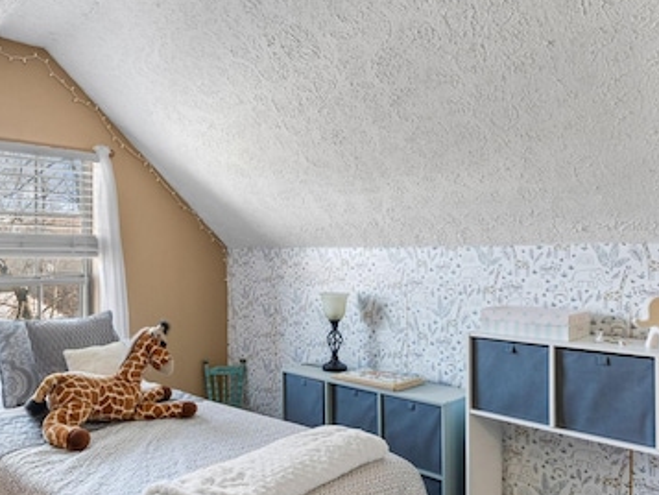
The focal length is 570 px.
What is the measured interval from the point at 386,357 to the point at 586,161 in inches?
57.2

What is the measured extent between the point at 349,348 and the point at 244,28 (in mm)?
1876

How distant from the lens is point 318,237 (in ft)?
11.0

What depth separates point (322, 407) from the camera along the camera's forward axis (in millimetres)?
2989

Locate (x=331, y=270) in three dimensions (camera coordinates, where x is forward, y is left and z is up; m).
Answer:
(3.42, 0.01, -0.14)

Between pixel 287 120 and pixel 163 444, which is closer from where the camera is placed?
pixel 163 444

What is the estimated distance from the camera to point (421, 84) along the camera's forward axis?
2.12 meters

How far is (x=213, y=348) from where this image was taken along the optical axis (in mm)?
3807

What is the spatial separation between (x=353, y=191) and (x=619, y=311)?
1.21 meters

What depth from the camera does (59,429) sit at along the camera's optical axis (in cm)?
180

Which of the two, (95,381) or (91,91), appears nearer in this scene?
(95,381)

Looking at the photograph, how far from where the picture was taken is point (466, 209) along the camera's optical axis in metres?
2.66

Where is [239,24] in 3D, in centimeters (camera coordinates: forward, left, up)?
(216, 35, 82)

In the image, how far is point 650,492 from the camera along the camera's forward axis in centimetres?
242

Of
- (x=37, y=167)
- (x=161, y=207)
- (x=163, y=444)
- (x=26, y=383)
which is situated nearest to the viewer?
(x=163, y=444)

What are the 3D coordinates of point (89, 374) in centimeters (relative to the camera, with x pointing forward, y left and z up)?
(223, 101, -53)

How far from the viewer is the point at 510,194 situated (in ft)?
8.11

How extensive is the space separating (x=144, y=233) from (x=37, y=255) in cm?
70

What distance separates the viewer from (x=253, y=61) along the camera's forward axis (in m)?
2.31

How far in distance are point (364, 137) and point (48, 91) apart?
1.82 m

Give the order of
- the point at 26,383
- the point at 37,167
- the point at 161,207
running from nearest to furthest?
the point at 26,383, the point at 37,167, the point at 161,207

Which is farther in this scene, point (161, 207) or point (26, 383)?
point (161, 207)

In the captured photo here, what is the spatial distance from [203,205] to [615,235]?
222cm
